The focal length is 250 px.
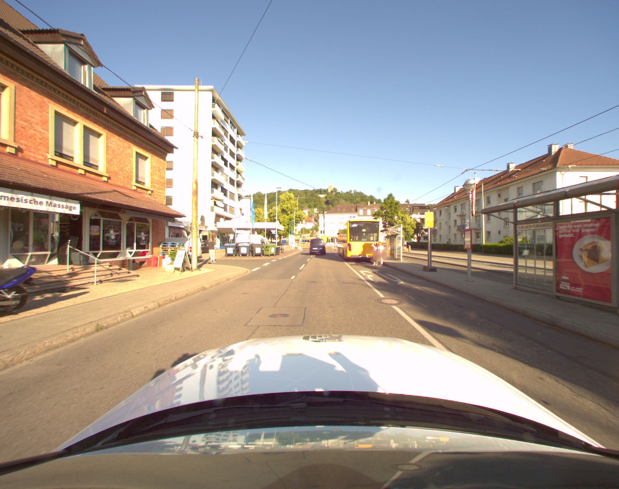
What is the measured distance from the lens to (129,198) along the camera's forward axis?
12385 millimetres

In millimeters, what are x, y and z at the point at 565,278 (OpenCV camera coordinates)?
(6162, 798, 5650)

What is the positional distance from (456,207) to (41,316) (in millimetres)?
57689

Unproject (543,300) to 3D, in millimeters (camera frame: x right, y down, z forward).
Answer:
(5679, 1336, 5723)

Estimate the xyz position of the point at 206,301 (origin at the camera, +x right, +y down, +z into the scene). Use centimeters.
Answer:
(-283, 154, 695)

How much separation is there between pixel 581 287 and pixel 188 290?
33.8 feet

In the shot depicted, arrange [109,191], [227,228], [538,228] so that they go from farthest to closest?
1. [227,228]
2. [109,191]
3. [538,228]

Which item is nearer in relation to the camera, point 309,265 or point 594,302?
point 594,302

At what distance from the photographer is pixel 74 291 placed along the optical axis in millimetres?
7706

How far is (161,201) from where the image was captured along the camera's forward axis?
15998 mm

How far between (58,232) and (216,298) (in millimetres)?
7585

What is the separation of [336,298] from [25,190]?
379 inches

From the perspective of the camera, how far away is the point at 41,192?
7882mm

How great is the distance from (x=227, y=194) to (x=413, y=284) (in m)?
42.2

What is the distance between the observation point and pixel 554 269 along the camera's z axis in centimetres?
591

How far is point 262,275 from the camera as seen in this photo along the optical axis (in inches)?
487

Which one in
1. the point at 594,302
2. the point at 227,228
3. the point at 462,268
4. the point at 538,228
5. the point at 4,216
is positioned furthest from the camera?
the point at 227,228

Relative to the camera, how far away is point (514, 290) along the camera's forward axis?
6940 millimetres

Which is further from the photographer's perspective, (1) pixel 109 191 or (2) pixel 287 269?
(2) pixel 287 269

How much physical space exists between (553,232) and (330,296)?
5918mm

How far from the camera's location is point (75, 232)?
13.0 m

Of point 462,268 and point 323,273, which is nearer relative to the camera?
point 323,273

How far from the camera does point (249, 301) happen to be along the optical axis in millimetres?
6732
